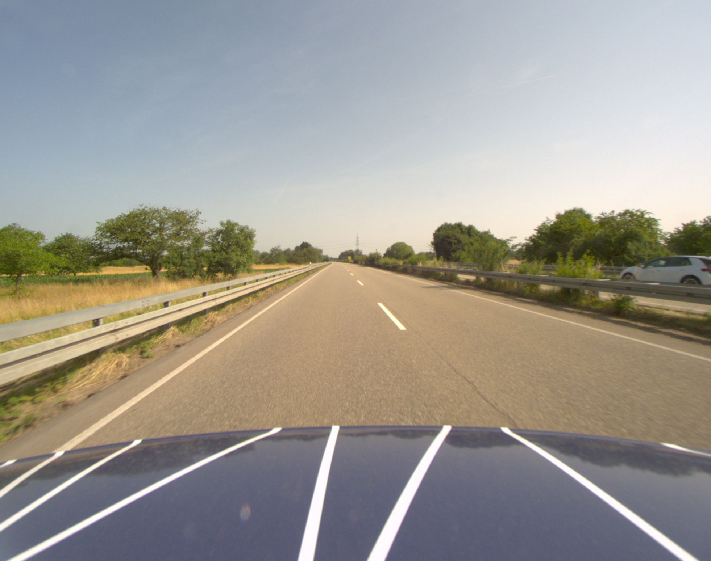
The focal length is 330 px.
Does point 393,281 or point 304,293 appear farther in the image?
point 393,281

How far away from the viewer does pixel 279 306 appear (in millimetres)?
11909

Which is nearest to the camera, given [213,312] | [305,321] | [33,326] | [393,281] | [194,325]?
[194,325]

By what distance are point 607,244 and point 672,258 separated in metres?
4.71

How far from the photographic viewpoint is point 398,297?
13.4 metres

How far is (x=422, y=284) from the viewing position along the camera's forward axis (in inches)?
747

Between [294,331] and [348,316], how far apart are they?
223 centimetres

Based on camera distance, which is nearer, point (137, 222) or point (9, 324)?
point (9, 324)

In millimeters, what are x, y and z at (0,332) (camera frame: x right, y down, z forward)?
(-11947, 1769, 10489)

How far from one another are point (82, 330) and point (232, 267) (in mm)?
30667

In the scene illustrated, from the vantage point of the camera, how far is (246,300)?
12457mm

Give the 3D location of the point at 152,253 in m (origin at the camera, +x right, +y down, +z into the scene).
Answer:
(-24.52, -3.20, 38.11)

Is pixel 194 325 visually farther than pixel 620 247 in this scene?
No

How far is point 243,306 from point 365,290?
6404 millimetres

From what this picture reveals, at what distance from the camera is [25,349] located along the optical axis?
11.8ft

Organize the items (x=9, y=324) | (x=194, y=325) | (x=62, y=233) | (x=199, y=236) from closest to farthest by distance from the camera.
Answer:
(x=194, y=325), (x=9, y=324), (x=199, y=236), (x=62, y=233)

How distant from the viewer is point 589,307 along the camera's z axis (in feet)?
30.9

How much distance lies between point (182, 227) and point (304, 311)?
103 ft

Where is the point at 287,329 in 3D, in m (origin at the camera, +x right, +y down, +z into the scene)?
(-1.67, 1.18, 7.99)

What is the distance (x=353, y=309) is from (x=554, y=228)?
4165 cm

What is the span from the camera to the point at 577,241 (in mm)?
37107

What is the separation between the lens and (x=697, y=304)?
6.75m

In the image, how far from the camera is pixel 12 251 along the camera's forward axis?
68.7 ft
